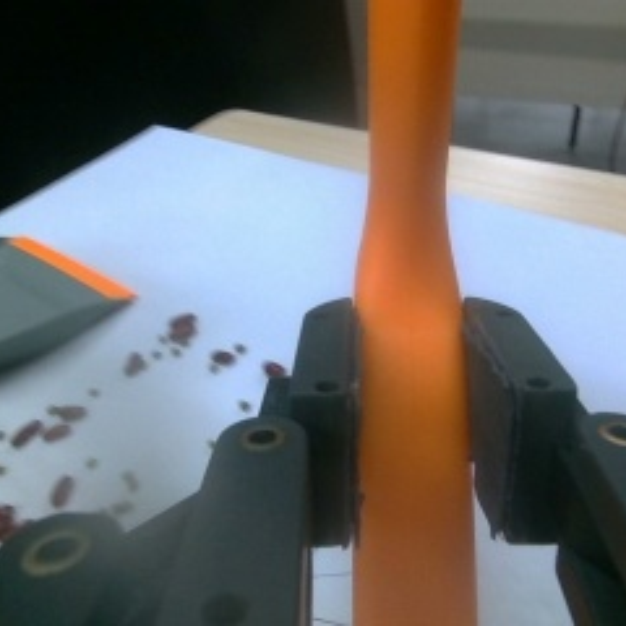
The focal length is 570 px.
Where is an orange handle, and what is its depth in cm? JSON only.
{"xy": [413, 559], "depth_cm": 8.7}
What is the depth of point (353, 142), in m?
0.557
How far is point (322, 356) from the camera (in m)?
0.085
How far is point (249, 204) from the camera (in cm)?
46.3
